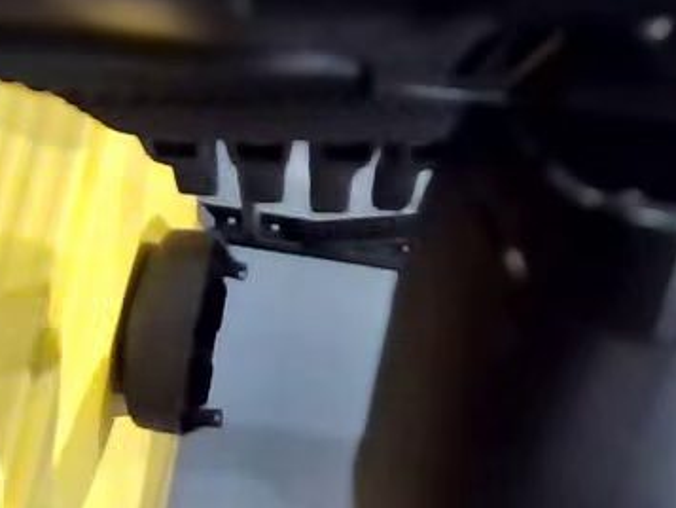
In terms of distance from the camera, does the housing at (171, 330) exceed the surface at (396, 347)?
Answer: yep
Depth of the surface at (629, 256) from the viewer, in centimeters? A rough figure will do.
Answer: around 5 centimeters
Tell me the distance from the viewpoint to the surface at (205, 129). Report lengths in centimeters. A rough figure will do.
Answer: around 7 centimeters
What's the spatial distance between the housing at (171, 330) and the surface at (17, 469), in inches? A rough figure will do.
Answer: around 5 inches
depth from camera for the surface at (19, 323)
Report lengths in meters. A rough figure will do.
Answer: around 0.21 meters
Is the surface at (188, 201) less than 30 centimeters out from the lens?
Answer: nope
